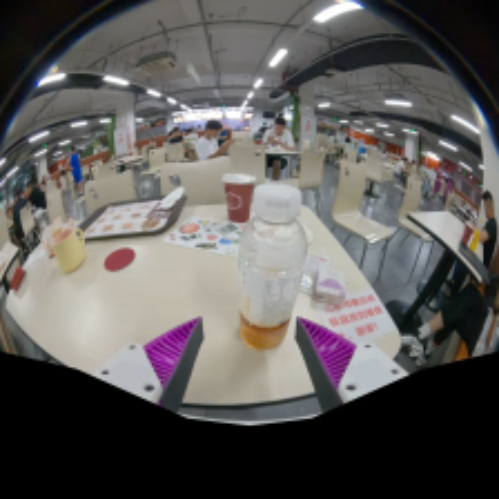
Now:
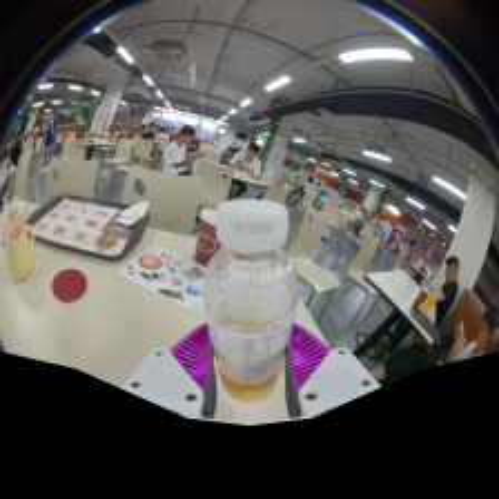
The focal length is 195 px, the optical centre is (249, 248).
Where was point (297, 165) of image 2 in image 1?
[332, 130]
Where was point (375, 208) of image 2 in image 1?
[415, 156]
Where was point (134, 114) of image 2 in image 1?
[156, 126]
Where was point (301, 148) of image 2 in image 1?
[329, 111]
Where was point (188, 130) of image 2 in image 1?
[213, 124]
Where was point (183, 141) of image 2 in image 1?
[211, 134]
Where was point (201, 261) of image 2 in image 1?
[233, 218]
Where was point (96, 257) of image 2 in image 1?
[142, 235]
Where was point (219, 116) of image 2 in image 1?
[240, 103]
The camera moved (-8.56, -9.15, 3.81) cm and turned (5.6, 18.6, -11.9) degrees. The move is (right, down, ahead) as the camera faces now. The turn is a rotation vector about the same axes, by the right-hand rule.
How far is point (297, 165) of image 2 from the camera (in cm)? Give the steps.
Match in image 1: (332, 130)
Lens distortion: too large to triangulate
Depth by eye ≈ 732.0 cm
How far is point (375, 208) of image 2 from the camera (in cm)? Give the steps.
Match in image 1: (415, 156)
Lens distortion: too large to triangulate
Depth by eye ≈ 658.2 cm
